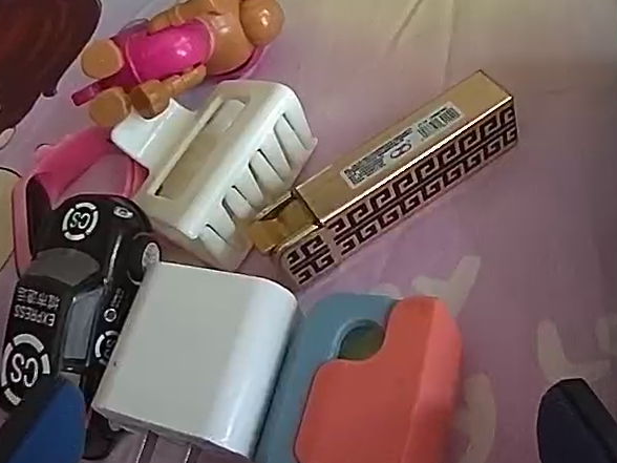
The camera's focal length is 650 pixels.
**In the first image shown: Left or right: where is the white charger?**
Left

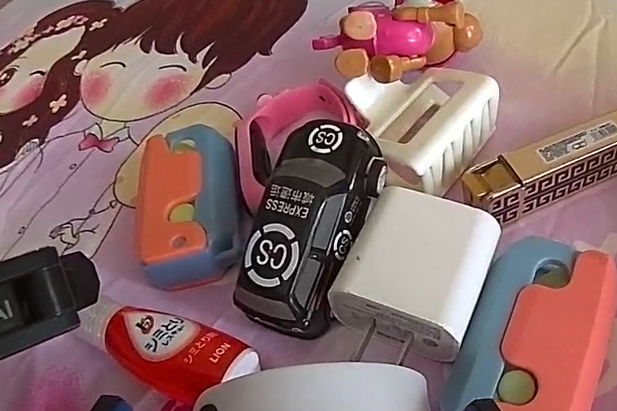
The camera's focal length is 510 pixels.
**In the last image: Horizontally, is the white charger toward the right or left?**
Right

